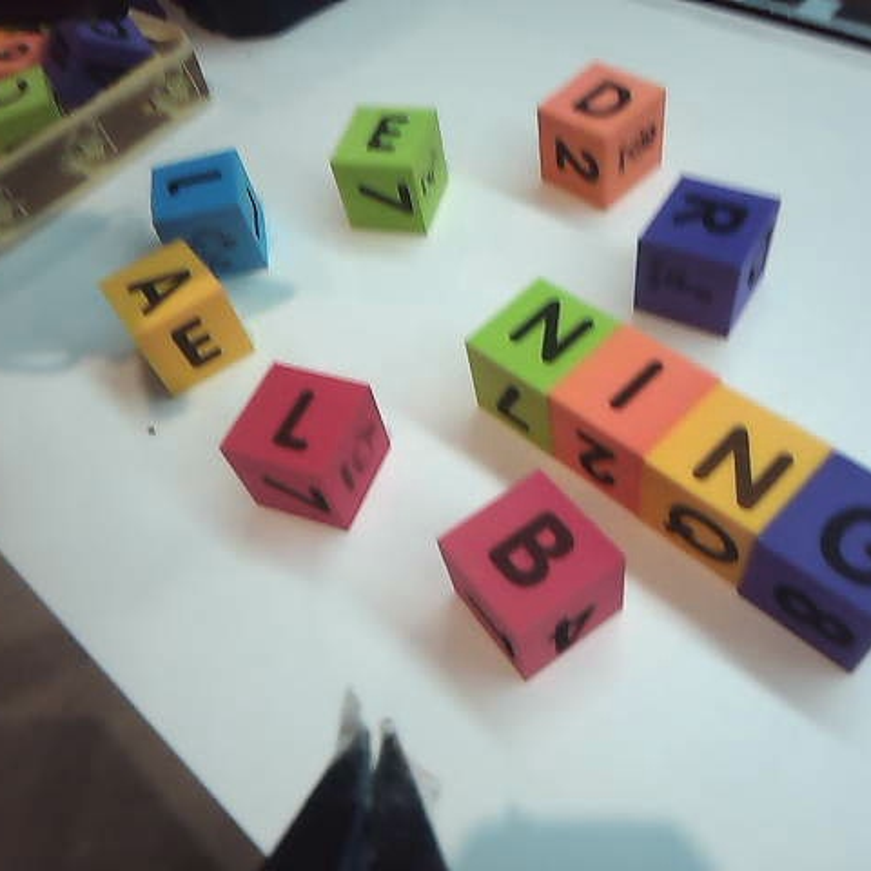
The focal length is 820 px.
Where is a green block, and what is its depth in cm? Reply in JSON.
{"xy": [389, 164], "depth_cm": 45.2}
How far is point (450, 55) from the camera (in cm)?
59.3
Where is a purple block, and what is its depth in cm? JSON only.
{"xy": [841, 561], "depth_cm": 28.8}
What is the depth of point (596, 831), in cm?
29.6
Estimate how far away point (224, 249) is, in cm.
47.6
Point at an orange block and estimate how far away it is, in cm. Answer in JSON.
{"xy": [603, 126], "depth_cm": 44.2}
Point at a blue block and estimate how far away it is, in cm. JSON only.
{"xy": [207, 204], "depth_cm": 45.4}
